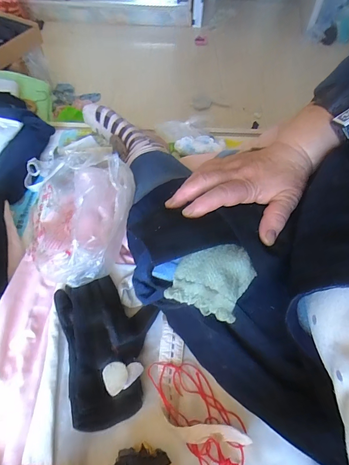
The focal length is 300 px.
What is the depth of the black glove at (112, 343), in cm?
44.9
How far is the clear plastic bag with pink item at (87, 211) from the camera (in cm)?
55.7
